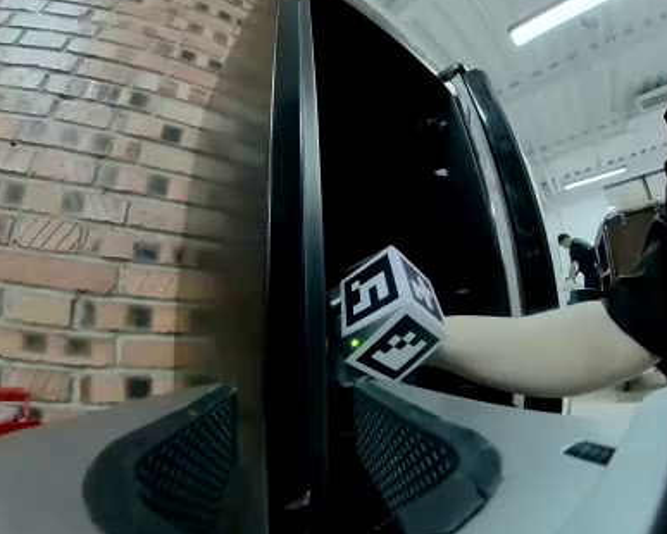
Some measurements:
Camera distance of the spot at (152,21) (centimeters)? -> About 37.8 cm
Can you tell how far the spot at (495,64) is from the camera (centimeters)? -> About 196.9 cm
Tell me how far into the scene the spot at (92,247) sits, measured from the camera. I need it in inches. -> About 12.2 in
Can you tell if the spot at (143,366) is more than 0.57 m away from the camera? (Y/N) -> N
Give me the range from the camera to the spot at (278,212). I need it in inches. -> About 5.0 in
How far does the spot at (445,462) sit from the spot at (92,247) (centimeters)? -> About 48.8 cm
